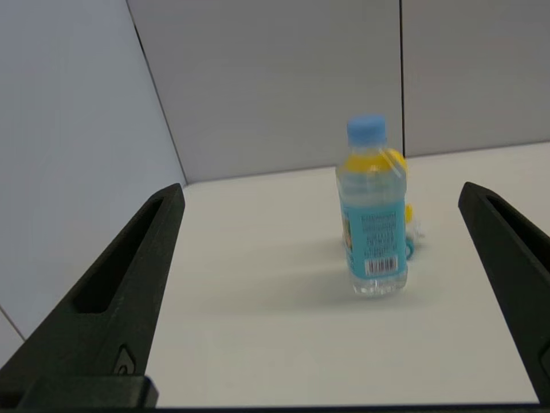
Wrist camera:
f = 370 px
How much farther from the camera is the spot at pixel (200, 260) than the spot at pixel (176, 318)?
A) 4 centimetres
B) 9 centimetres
B
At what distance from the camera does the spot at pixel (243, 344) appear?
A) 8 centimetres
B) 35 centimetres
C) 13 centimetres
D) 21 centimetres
B
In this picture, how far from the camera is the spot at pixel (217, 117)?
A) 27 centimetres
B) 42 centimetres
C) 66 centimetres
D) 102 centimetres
C
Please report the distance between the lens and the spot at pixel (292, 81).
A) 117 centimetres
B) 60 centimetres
B
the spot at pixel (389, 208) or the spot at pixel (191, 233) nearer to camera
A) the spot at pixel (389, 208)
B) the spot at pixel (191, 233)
A
